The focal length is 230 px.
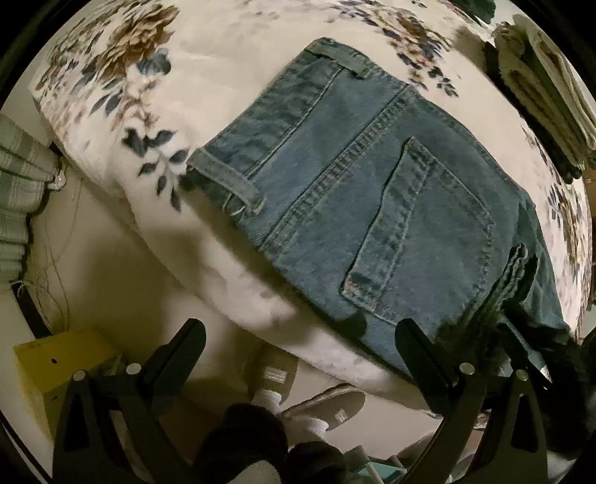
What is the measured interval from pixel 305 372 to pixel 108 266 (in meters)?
0.63

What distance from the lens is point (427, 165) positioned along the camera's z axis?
6.26 inches

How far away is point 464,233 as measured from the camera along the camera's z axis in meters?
0.16

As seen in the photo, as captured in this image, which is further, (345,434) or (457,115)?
(345,434)

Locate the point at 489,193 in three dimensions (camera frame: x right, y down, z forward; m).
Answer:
(0.186, -0.060, 0.163)

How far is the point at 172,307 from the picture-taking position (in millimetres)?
506

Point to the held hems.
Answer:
(516, 268)

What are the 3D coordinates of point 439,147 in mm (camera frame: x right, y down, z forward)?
(122, -94, 160)

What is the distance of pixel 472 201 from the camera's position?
0.537 feet

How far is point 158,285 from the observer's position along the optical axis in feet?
1.66

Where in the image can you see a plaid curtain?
[19,194]

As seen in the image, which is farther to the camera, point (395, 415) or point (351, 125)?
point (395, 415)

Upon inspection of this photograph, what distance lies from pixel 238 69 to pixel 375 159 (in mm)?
141

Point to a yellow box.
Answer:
[56,365]

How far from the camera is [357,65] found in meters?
0.14

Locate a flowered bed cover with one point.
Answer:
(231,75)

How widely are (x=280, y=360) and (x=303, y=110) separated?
54.6 cm

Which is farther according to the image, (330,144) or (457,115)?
(457,115)

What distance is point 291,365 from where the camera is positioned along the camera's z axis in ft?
1.77

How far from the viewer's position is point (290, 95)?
5.67 inches

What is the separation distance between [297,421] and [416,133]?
698 millimetres
